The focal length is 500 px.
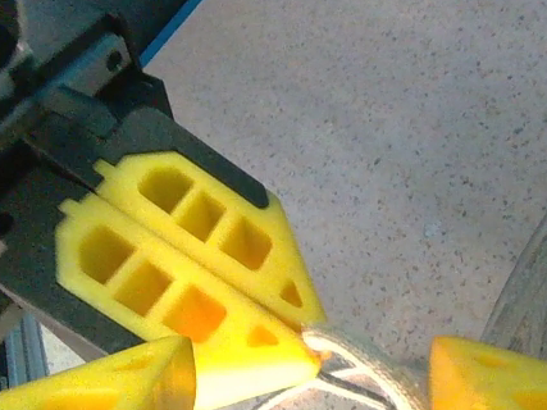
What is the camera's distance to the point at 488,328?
184 mm

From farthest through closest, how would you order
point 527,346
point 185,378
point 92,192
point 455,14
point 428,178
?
point 455,14 → point 428,178 → point 527,346 → point 92,192 → point 185,378

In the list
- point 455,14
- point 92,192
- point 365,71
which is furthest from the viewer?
point 365,71

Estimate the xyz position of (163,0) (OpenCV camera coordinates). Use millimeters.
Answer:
(-144, -268, 651)

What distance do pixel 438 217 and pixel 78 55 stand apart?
199mm

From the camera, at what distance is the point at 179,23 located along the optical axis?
63.5 cm

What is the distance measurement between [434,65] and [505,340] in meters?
0.203

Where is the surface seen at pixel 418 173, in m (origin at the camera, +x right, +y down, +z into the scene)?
(0.085, -0.018, 0.290)

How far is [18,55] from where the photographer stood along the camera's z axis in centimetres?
10.4

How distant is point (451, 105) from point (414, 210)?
0.072 metres

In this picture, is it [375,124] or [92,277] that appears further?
[375,124]

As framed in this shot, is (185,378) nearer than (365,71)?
Yes

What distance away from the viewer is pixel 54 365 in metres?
0.428

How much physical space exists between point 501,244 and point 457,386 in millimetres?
184

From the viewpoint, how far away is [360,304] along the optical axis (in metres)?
0.275

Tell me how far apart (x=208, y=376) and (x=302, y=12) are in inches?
16.03

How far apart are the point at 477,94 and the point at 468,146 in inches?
1.45

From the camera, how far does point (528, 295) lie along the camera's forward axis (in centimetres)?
17.7

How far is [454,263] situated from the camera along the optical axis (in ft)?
0.825

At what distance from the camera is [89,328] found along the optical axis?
101mm

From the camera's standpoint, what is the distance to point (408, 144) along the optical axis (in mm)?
305

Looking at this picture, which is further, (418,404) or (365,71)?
(365,71)

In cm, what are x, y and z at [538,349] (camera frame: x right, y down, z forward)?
(8.9, 4.9, 16.6)
